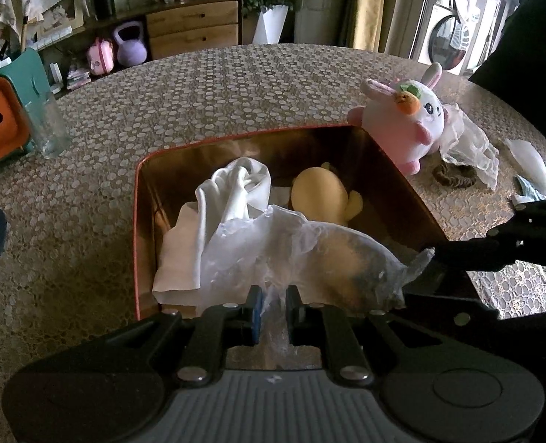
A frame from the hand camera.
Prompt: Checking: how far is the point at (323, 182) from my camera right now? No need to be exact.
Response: Approximately 8 in.

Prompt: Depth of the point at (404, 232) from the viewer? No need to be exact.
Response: Approximately 7 in.

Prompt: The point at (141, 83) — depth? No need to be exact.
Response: Approximately 15 in.

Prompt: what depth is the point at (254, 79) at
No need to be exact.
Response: Approximately 15 in.

